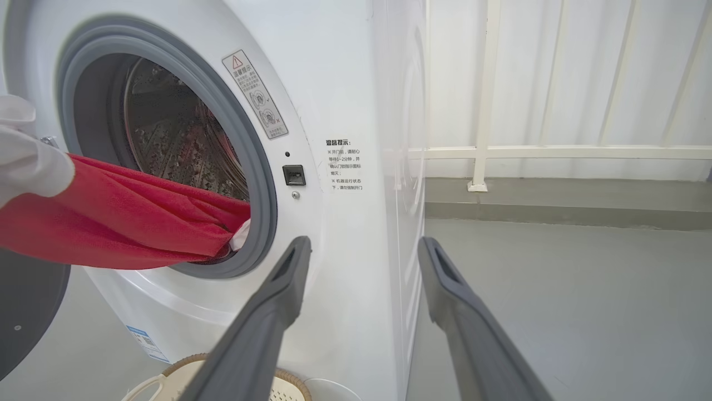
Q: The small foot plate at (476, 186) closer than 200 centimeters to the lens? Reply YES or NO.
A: YES
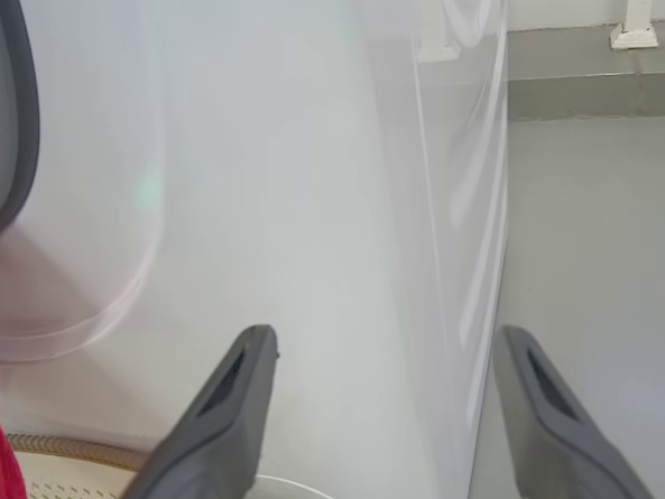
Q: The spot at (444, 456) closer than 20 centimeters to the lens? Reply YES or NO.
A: NO
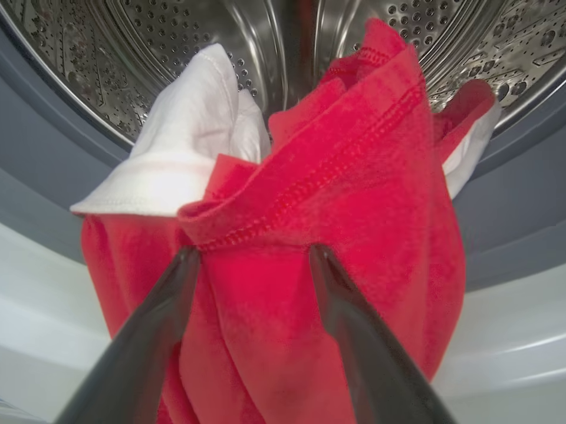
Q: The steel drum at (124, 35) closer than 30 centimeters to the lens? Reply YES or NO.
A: NO
